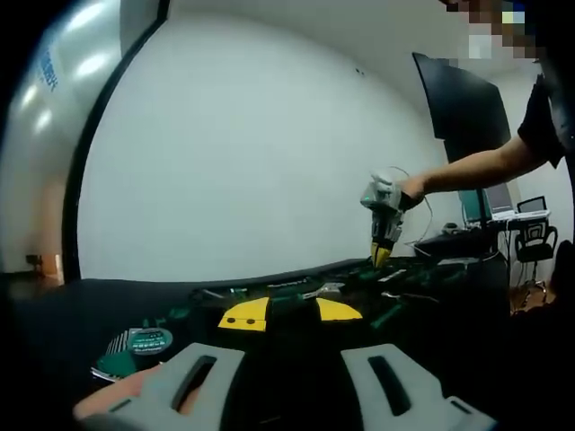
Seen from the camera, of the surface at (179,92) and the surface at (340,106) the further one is the surface at (340,106).
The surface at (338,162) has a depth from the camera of 0.932 m.
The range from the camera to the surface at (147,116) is 0.516 m.
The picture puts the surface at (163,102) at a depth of 0.549 m.
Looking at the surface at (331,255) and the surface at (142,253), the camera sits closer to the surface at (142,253).
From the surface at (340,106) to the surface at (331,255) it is 0.895 m.
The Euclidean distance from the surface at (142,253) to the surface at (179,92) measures 0.668 m.
